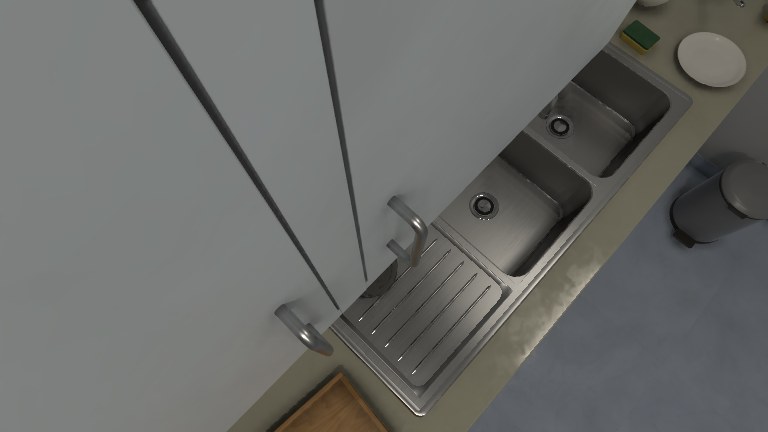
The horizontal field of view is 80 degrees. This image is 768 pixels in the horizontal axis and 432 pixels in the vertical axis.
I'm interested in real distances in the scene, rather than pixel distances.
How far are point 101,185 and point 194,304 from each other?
0.359 ft

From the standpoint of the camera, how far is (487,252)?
1371mm

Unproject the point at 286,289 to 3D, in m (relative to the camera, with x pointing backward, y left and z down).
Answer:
(-0.315, 0.067, 0.050)

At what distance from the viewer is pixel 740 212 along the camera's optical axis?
177.1 cm

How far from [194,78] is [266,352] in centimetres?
31.6

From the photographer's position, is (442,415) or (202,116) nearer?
(202,116)

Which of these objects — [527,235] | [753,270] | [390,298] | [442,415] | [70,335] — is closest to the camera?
[70,335]

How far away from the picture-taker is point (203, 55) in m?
0.119

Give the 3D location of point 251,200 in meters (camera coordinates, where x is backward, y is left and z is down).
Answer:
(-0.191, 0.055, -0.006)

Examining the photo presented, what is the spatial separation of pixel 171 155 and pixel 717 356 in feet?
7.867

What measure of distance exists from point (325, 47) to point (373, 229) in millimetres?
234

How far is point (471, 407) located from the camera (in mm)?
1071

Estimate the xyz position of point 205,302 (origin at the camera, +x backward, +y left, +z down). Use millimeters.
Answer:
(-227, 88, 43)

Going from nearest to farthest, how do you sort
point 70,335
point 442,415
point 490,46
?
point 70,335
point 490,46
point 442,415

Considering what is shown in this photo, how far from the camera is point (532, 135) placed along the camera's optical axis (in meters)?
1.308

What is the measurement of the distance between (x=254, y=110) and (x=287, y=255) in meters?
0.133

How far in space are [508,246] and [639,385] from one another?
104.8cm

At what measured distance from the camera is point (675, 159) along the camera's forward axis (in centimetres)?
128.6

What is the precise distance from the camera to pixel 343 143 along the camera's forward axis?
22.7 cm

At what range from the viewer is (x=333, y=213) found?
0.282 m

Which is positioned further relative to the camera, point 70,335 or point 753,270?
point 753,270

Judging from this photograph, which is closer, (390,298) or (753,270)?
(390,298)

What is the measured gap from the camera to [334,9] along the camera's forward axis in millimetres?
146
